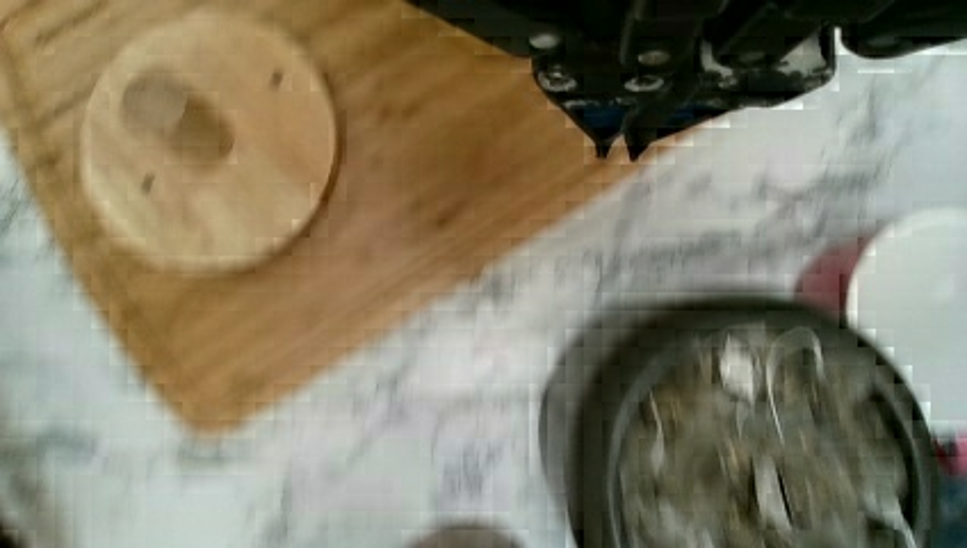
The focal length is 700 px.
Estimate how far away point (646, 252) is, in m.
0.44
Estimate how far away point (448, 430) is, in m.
0.43
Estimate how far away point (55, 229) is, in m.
0.42
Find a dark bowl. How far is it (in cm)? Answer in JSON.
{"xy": [580, 423], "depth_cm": 30.8}
